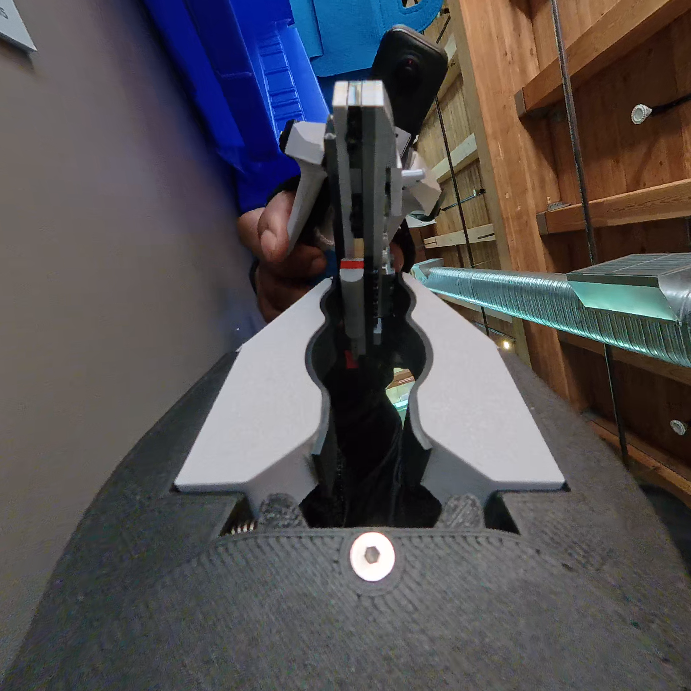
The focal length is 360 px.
nearer of pixel (641, 241) and the long grey Lego assembly located at (362, 183): The long grey Lego assembly located at (362, 183).
depth diff pixel (549, 357) - pixel (232, 103): 3.77 m.
pixel (639, 185) distance from lens: 2.60 m.
pixel (530, 32) depth value: 3.18 m.
dist the long grey Lego assembly located at (362, 183) to pixel (641, 241): 3.72 m.
